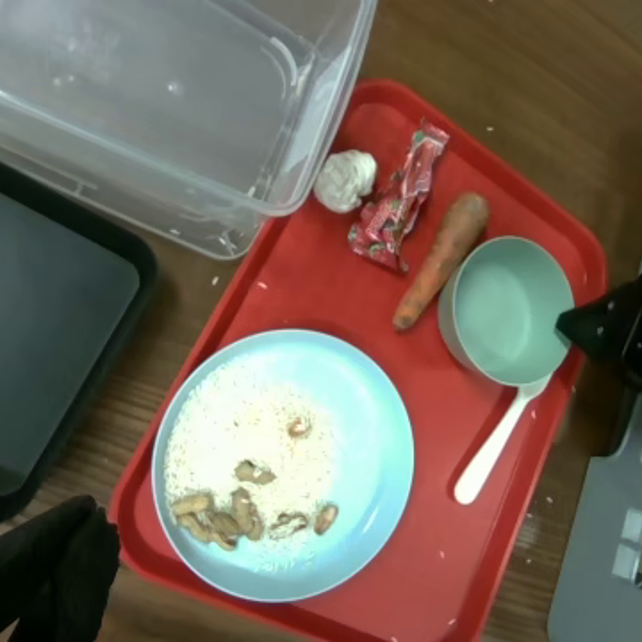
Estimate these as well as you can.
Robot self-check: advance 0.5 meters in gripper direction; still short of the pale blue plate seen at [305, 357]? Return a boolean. False
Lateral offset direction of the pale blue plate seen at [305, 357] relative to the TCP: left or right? Left, that's it.
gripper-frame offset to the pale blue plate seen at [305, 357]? Shift 0.063 meters to the left, 0.135 meters down and 0.295 meters forward.
